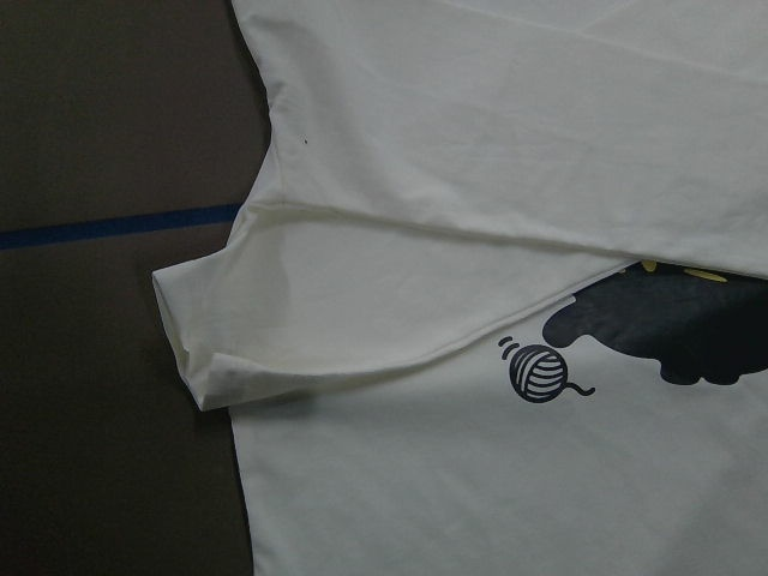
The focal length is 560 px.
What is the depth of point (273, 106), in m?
0.325
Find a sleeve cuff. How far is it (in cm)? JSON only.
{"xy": [192, 360], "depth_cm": 28.9}
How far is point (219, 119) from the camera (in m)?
0.321
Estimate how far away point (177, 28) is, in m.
0.332
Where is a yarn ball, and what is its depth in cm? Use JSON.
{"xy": [539, 372], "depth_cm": 29.9}
